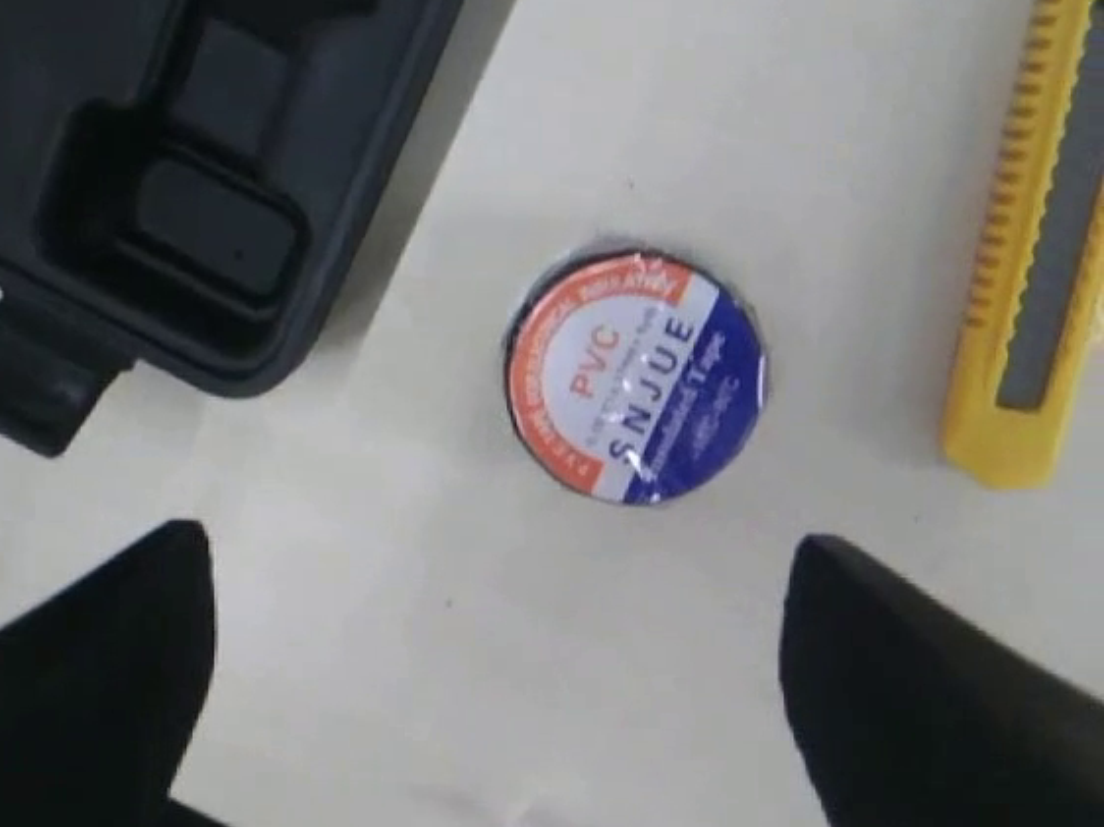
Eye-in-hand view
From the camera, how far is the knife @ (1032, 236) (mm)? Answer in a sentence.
The knife @ (1032, 236) appears at a camera distance of 186 mm.
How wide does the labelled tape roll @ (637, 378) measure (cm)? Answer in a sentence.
Width-wise, the labelled tape roll @ (637, 378) comes in at 5.2 cm.
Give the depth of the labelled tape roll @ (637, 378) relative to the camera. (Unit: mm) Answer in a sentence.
Relative to the camera, the labelled tape roll @ (637, 378) sits at a depth of 198 mm.
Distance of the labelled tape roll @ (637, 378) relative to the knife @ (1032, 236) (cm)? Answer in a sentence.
The straight-line distance between the knife @ (1032, 236) and the labelled tape roll @ (637, 378) is 7.9 cm.
